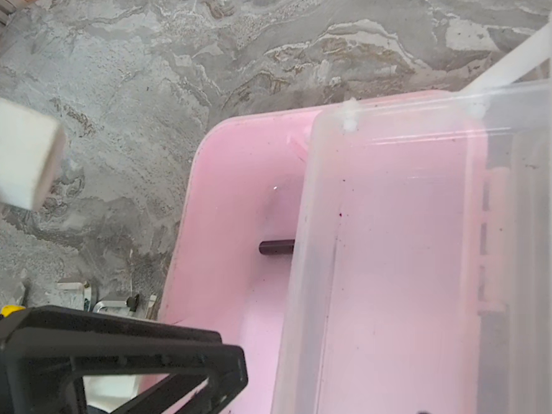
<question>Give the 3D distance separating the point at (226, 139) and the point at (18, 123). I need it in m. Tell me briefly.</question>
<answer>I'd say 0.12 m.</answer>
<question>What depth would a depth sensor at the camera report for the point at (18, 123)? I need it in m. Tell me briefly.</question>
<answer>0.14 m, roughly.</answer>
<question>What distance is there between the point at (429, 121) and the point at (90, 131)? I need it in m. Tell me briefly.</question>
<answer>About 0.39 m, straight-line.</answer>
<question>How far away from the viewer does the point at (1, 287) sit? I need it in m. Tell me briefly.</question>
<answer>Its depth is about 0.45 m.</answer>
